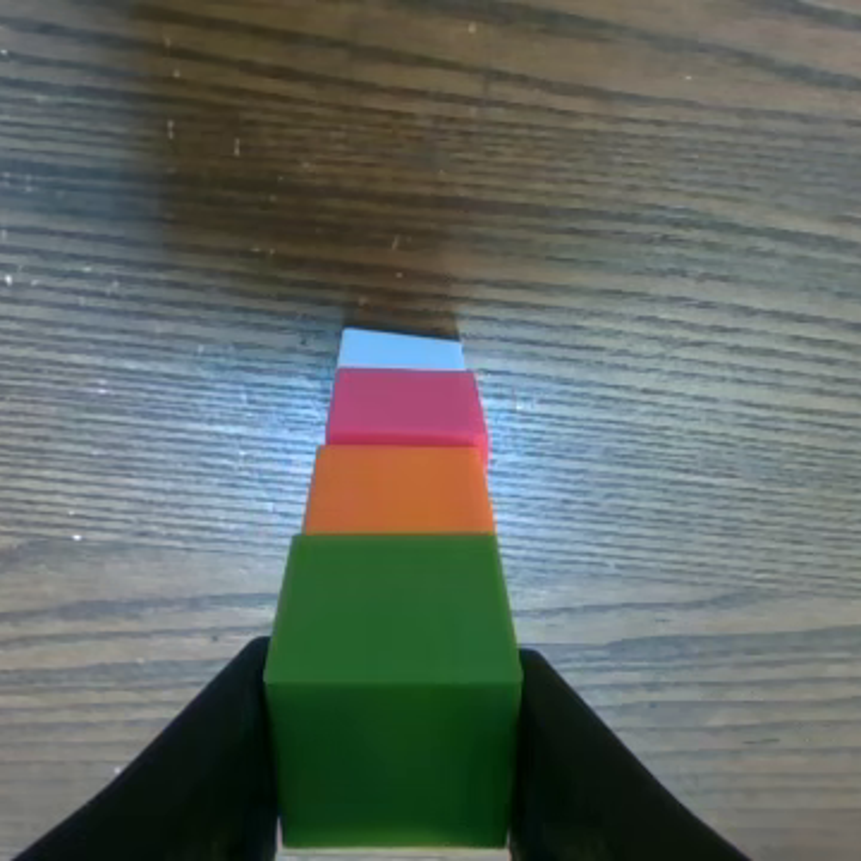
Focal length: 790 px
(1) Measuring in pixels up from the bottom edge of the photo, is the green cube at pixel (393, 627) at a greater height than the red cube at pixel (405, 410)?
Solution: No.
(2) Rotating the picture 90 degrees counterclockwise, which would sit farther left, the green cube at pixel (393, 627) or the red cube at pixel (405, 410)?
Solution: The red cube.
